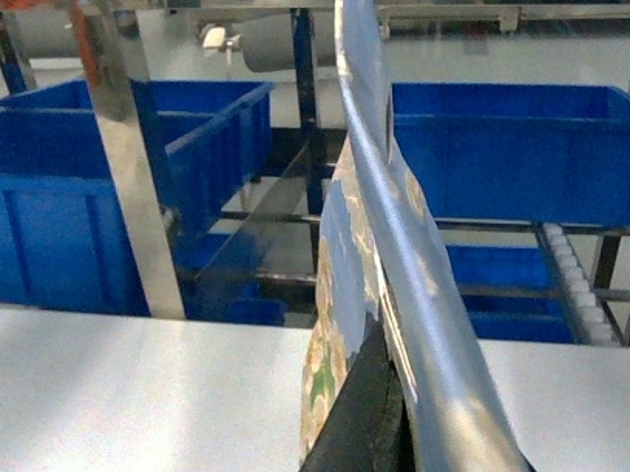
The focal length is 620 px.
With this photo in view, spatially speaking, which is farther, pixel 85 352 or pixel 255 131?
pixel 255 131

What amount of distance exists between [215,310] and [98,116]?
11.72 inches

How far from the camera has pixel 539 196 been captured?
2.992 ft

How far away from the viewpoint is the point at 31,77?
1290 millimetres

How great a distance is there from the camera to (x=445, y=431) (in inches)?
2.93

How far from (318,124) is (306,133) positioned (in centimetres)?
3.7

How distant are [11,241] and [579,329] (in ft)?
2.11

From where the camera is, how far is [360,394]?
79 millimetres

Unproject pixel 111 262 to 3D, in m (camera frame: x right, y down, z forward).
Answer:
(-0.220, 0.029, 0.687)

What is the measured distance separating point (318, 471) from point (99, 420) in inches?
20.31

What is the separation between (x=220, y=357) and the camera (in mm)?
579

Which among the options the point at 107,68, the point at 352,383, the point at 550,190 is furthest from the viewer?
the point at 550,190

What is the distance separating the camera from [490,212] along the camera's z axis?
937mm

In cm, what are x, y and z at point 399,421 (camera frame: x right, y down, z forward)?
(1.1, 2.4, 8.1)

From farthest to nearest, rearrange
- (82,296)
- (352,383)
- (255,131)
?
(255,131)
(82,296)
(352,383)

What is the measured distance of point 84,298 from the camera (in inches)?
28.29

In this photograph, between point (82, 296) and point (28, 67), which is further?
point (28, 67)

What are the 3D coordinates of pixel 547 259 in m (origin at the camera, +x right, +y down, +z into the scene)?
(0.331, 0.034, 0.869)

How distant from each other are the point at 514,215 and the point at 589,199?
10.9 cm

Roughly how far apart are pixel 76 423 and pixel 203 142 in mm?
448

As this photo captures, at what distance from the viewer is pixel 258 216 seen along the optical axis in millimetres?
909

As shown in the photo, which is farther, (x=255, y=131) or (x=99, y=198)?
(x=255, y=131)

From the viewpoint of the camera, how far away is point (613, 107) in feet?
3.36
